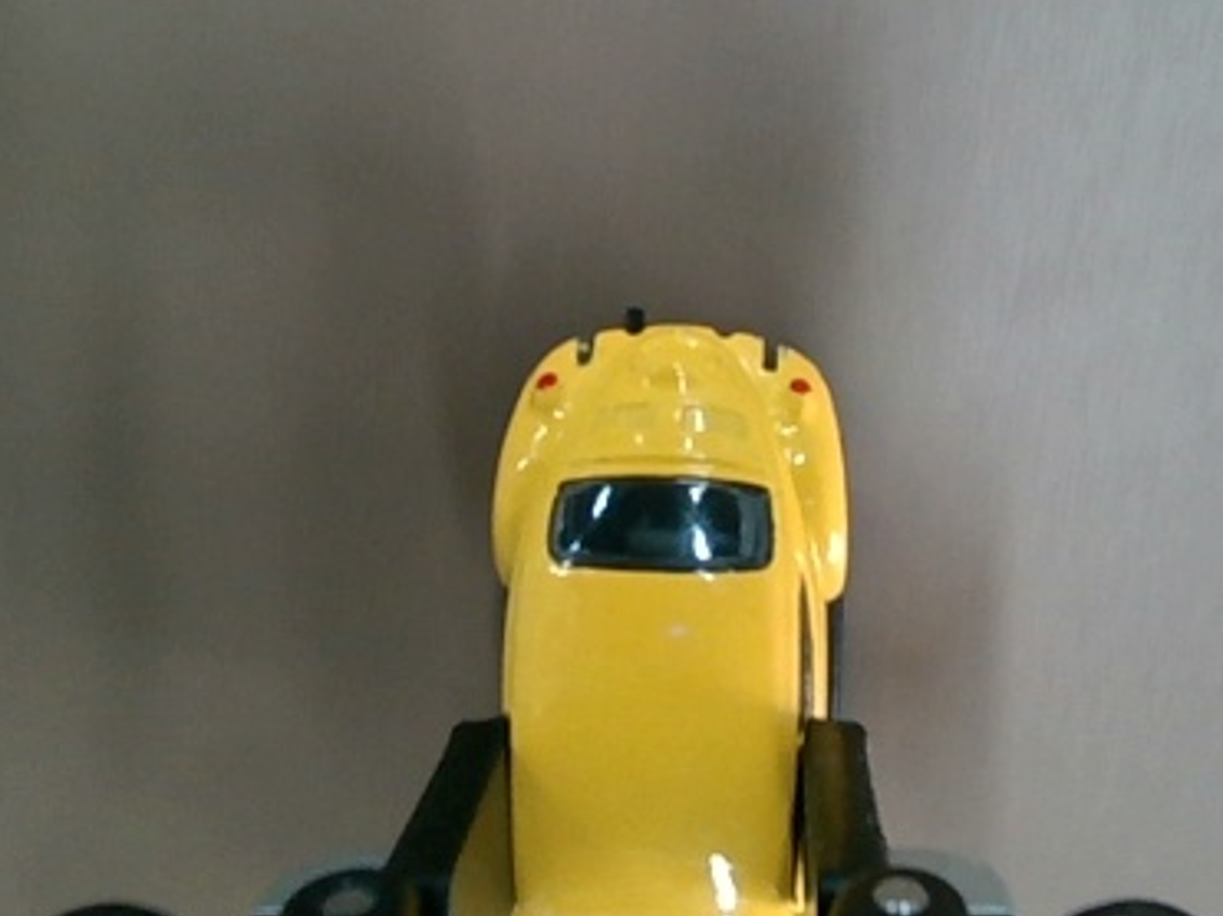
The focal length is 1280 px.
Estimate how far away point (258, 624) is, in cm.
18.2
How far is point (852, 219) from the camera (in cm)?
17.1
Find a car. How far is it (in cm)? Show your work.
Pixel: (670, 509)
Edges: (506, 698), (829, 698)
Size in the image = 829 - 506 = 323 px
True size ≈ 3.9 cm
Distance from the camera = focal length × true size / size in the image = 1280 × 3.9 / 323 = 15.5 cm
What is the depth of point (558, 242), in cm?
17.3
